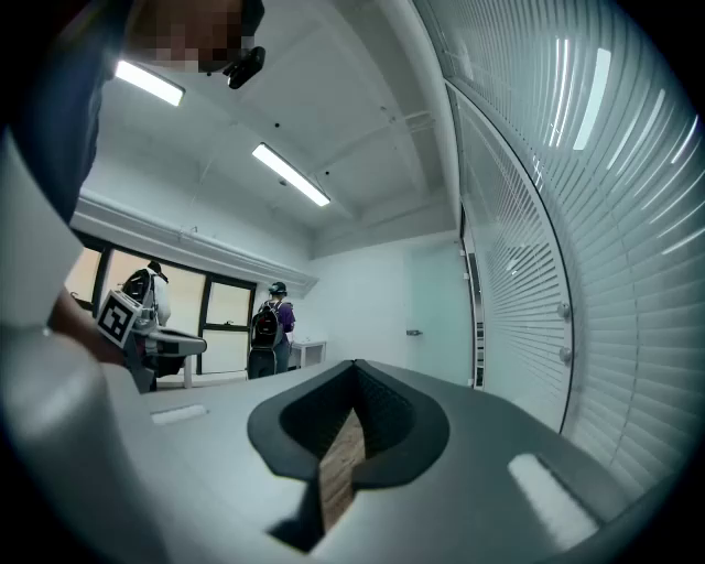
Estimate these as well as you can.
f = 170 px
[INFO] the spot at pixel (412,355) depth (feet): 7.0
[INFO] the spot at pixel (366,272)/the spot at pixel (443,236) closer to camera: spot at pixel (443,236)
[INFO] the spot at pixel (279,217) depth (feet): 10.3
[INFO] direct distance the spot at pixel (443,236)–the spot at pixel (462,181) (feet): 3.9
